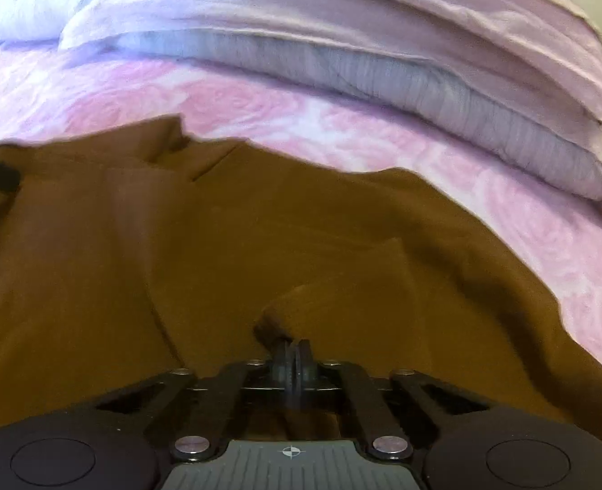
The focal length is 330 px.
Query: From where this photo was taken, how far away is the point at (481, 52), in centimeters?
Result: About 27.7 cm from the camera.
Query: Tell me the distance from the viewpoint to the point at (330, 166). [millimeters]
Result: I'd estimate 311 mm.
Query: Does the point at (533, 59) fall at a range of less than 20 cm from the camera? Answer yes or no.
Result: no
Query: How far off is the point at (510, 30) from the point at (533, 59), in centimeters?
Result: Close to 4.0 cm.
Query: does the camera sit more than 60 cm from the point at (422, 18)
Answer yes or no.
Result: no
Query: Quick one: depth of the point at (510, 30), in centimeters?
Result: About 25.4 cm.
